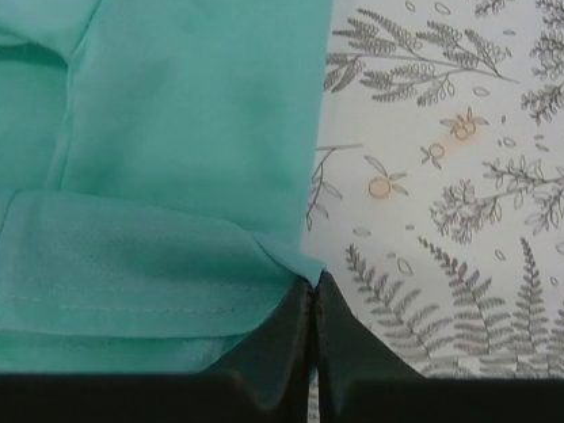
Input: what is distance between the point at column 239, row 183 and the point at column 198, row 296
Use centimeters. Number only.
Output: 4.4
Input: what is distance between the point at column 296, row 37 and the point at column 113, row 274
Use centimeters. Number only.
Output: 10.3
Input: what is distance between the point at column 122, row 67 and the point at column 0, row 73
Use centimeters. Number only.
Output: 5.5
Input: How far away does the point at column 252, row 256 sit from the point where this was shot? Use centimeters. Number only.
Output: 16.8
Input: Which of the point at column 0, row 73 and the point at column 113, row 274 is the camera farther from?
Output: point at column 0, row 73
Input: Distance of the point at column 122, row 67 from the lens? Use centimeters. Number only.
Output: 19.1
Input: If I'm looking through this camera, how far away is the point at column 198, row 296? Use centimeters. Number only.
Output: 17.4
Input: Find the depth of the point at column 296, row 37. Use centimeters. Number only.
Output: 19.1
